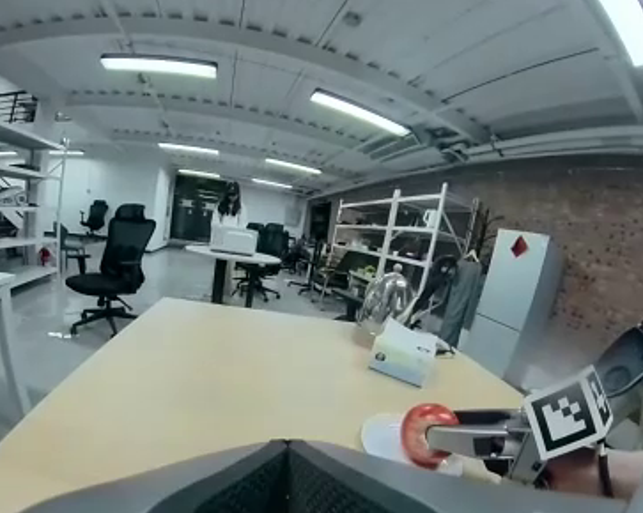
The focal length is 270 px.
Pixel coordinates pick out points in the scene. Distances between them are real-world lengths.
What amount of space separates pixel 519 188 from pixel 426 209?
4.308 feet

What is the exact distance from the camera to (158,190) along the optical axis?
482.8cm

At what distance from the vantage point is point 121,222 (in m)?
2.034

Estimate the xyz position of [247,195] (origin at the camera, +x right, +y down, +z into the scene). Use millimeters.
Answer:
(-1455, -1257, 5280)

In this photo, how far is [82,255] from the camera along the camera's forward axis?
1.743 metres

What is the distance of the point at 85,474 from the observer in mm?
145

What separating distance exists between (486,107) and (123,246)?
3913 mm

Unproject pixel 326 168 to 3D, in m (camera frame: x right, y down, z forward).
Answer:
(0.125, -1.781, 5.499)

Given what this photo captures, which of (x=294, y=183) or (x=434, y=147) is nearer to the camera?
(x=434, y=147)

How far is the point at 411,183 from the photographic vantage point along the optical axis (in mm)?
4593

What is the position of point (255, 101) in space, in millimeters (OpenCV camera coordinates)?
(-861, -2240, 3617)

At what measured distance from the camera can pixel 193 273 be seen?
4.379 meters

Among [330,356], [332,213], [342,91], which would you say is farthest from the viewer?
[332,213]

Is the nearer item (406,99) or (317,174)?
(406,99)

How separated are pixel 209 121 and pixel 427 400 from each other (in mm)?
4956

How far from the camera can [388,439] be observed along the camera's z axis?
1.063 ft

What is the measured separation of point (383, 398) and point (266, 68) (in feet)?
11.135

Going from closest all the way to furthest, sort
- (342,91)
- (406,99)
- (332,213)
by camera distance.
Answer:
1. (406,99)
2. (342,91)
3. (332,213)

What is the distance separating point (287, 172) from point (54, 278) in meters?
4.453

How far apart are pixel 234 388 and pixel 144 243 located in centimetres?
219.7

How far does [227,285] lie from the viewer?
2.917 metres

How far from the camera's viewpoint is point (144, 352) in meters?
0.410

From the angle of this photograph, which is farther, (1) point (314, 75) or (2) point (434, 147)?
(2) point (434, 147)
